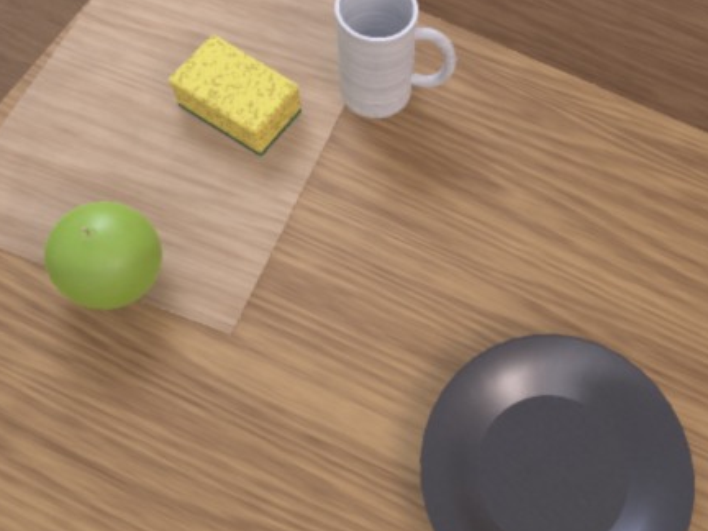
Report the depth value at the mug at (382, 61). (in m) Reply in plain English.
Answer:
The mug at (382, 61) is at a depth of 0.634 m.
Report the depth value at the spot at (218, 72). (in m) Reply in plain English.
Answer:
The spot at (218, 72) is at a depth of 0.682 m.
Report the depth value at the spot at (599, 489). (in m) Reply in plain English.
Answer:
The spot at (599, 489) is at a depth of 0.577 m.
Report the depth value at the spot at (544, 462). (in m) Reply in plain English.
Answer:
The spot at (544, 462) is at a depth of 0.586 m.
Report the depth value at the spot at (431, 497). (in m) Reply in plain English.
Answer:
The spot at (431, 497) is at a depth of 0.561 m.
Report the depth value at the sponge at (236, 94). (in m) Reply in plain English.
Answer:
The sponge at (236, 94) is at a depth of 0.673 m.
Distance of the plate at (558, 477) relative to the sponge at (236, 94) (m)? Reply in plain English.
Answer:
A string stretched from the sponge at (236, 94) to the plate at (558, 477) would measure 0.407 m.
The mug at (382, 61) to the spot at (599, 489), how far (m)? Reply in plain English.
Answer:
The spot at (599, 489) lies at a distance from the mug at (382, 61) of about 0.378 m.
